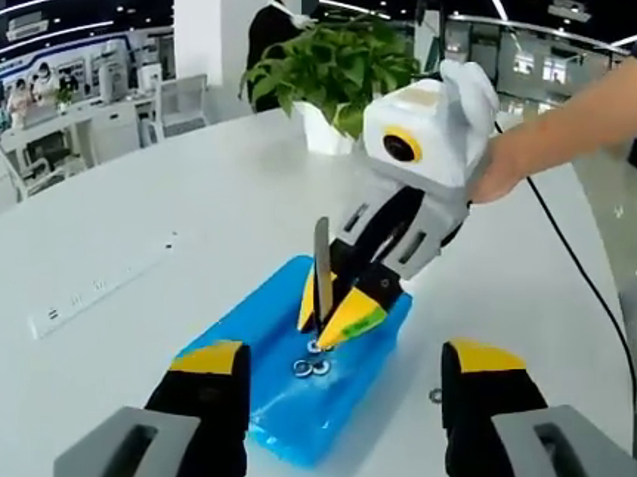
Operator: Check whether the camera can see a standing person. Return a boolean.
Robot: True
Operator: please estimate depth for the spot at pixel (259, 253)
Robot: 40.1 centimeters
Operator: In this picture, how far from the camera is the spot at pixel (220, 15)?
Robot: 232.3 centimeters
